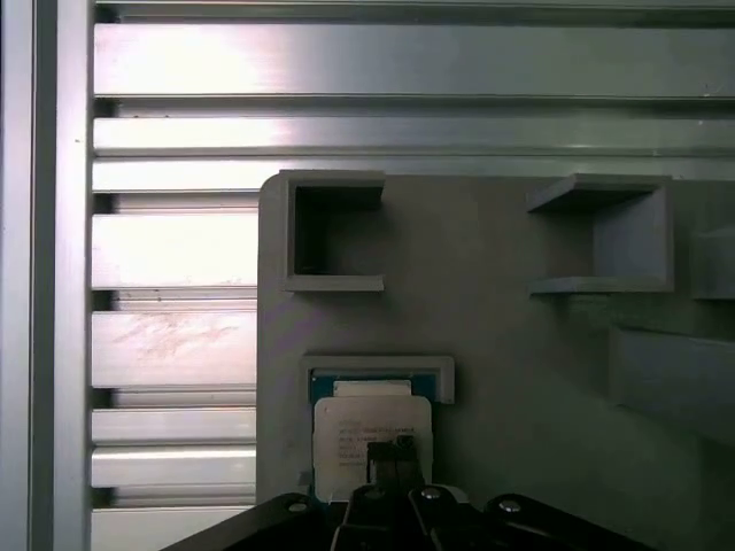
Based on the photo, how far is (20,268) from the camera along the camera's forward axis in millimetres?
183

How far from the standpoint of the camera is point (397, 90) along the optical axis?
19.1 cm

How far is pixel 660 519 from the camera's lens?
0.183 m

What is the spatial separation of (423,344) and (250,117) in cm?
11.8

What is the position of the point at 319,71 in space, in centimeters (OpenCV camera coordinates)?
(-1.9, -8.7, 19.0)

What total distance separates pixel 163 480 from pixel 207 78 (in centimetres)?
16.7

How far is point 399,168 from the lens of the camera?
0.626ft

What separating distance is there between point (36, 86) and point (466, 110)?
0.180m

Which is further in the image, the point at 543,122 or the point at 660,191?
the point at 543,122

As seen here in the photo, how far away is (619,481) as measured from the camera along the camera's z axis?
183 mm

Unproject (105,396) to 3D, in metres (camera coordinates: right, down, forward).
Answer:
(-0.107, 0.048, 0.187)

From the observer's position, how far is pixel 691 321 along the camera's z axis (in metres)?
0.186

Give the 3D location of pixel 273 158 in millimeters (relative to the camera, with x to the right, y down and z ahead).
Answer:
(-38, -50, 189)

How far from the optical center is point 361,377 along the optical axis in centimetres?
17.0

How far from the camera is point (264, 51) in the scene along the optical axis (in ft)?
0.622

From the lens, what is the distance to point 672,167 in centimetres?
19.4

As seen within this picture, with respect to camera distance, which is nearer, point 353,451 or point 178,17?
point 353,451

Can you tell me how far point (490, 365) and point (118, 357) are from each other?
0.495ft

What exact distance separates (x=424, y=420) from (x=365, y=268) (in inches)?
2.44
